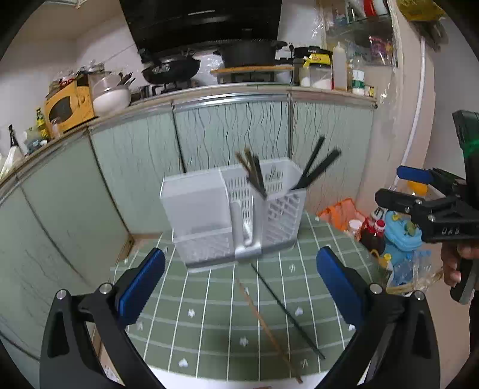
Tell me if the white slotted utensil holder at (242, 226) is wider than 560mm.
No

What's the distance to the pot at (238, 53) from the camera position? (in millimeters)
683

